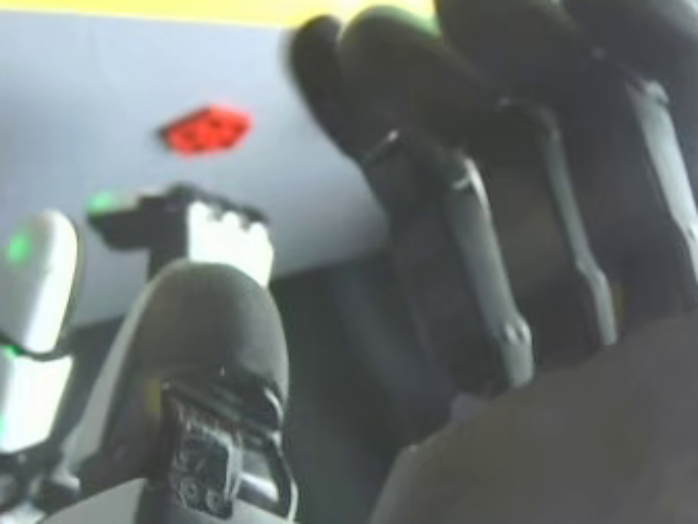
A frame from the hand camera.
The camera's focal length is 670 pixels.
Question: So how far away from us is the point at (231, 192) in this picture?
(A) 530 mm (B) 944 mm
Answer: (A) 530 mm

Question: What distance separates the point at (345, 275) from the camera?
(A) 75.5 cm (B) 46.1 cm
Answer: (A) 75.5 cm

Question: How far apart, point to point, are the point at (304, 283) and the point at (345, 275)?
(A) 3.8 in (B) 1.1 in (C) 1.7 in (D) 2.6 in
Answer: (C) 1.7 in

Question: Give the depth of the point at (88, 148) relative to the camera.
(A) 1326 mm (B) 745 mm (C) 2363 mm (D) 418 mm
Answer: (D) 418 mm

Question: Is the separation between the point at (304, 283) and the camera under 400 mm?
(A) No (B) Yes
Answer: (A) No

